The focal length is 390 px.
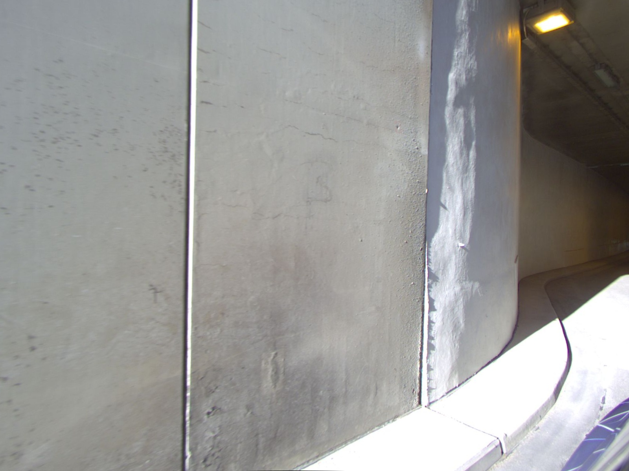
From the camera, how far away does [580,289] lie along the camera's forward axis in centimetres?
1039

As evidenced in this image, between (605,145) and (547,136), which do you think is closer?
(547,136)

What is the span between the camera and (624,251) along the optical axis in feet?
87.8

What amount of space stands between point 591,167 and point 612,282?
9.09 m

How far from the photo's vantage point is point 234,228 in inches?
77.5

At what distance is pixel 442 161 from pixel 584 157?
17.2 metres

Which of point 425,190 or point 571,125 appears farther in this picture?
point 571,125

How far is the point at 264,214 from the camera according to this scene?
2.07m

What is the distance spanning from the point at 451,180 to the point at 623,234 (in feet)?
103

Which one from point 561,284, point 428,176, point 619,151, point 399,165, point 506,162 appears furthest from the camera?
point 619,151

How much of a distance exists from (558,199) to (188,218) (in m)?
16.5

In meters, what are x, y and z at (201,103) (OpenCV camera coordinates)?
(-0.50, -0.56, 1.71)

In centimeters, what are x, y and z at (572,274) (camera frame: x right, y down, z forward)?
(881, 130, 1379)

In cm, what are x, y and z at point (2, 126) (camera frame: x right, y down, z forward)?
(-109, -37, 131)

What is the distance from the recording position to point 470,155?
3.66 meters

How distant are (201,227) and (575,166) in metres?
18.7

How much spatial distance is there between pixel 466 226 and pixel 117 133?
10.0 ft

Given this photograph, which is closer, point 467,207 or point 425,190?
point 425,190

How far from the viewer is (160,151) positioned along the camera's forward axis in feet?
5.34

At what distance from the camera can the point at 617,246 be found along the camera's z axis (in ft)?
82.5

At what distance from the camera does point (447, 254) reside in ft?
11.1

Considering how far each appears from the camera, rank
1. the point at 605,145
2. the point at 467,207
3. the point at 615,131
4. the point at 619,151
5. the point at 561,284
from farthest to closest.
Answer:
1. the point at 619,151
2. the point at 605,145
3. the point at 615,131
4. the point at 561,284
5. the point at 467,207

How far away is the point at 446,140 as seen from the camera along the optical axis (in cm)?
334
